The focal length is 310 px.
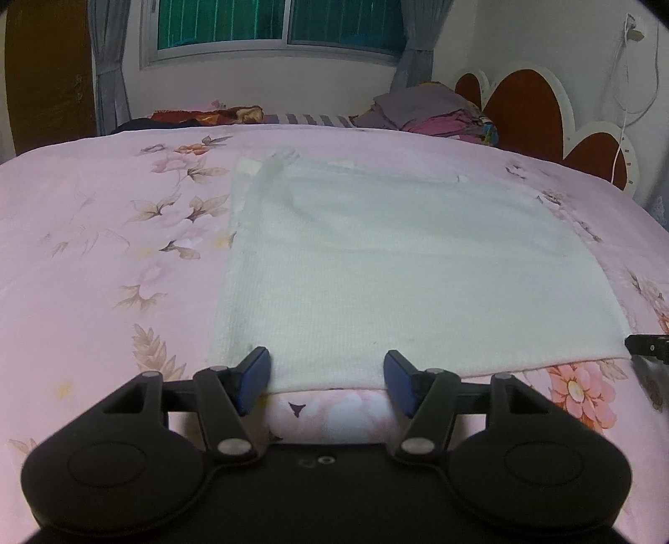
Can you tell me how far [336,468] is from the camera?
0.055 metres

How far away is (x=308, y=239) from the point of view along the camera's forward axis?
0.226 meters

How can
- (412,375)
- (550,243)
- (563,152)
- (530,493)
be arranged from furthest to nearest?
(563,152), (550,243), (412,375), (530,493)

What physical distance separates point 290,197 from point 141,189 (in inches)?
6.29

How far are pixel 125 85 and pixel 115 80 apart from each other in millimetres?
112

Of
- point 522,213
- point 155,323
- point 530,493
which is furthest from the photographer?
point 522,213

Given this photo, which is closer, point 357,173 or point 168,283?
point 168,283

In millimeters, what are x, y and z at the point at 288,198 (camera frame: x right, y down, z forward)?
(-35, -76, 269)

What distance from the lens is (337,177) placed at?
0.315 metres

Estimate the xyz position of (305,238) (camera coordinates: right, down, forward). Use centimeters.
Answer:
(-1.6, -3.4, 22.7)

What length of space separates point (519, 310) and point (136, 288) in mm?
266

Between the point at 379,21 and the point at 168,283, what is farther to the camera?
the point at 379,21

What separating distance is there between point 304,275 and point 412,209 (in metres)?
0.142

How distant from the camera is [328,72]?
60.15 inches

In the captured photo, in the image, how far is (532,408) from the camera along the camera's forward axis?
71 mm

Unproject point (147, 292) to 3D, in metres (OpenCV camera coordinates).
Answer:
(-0.113, 0.005, 0.171)

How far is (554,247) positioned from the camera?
276 millimetres

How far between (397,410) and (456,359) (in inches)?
1.95

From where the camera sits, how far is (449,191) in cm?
32.8

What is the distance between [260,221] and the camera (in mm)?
238

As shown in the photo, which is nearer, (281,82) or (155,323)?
(155,323)

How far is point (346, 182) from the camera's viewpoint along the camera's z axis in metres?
0.306

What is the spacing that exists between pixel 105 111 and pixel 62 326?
6.040ft
